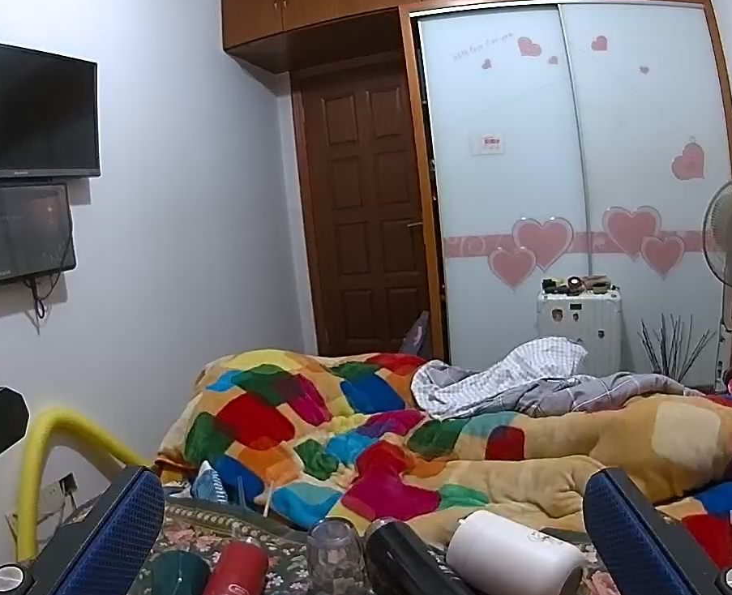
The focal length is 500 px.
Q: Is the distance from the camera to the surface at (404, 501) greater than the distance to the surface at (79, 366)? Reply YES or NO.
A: NO
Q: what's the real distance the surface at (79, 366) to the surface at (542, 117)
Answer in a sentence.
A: The actual distance between the surface at (79, 366) and the surface at (542, 117) is close to 2.19 meters.
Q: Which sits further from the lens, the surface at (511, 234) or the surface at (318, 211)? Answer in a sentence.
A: Of the surface at (318, 211) and the surface at (511, 234), the more remote from the camera is the surface at (318, 211).
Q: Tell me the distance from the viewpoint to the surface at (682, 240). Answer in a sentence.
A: The surface at (682, 240) has a depth from the camera of 1.98 meters.
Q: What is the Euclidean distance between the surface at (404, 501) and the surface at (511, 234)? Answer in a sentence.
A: distance from the surface at (404, 501) to the surface at (511, 234) is roughly 1.70 meters
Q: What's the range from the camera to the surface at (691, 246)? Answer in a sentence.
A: In this image, the depth of the surface at (691, 246) is roughly 1.97 meters.
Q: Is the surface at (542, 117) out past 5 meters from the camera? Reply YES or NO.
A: NO
